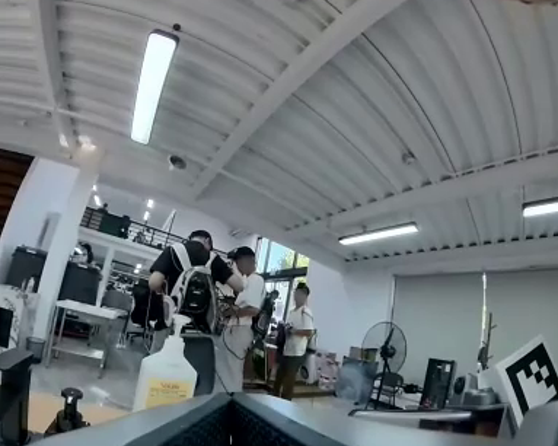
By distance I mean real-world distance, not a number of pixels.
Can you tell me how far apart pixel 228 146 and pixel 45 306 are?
110.79 inches

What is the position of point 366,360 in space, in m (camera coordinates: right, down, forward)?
(1.693, 2.342, 3.438)

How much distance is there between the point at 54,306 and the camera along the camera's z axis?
5.377 ft

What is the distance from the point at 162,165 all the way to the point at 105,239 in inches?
209.14

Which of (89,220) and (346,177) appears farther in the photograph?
(89,220)

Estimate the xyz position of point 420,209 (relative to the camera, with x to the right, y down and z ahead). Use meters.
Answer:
(1.932, -0.261, 2.969)

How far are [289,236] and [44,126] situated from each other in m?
4.27

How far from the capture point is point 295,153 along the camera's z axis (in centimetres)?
250.1

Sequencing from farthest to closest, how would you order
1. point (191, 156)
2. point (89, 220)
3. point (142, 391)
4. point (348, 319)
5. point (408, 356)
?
point (89, 220) > point (348, 319) > point (408, 356) > point (191, 156) > point (142, 391)

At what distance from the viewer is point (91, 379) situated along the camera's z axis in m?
1.41

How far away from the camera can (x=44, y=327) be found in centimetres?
142.3

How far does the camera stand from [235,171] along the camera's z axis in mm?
2883

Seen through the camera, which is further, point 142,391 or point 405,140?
point 405,140

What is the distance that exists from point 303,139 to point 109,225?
282.29 inches

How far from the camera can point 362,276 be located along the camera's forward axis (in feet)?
15.81

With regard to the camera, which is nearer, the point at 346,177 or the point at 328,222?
the point at 346,177

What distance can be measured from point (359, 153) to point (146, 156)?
2.61 metres

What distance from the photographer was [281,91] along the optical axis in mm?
1688

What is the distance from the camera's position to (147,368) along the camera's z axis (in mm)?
254

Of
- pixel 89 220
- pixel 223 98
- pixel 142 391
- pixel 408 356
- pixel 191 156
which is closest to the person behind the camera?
pixel 142 391

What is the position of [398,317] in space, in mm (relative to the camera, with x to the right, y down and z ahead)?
(2462, 1719, 4024)

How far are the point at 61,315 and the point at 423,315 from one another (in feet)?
19.29

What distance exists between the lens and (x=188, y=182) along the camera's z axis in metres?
3.19
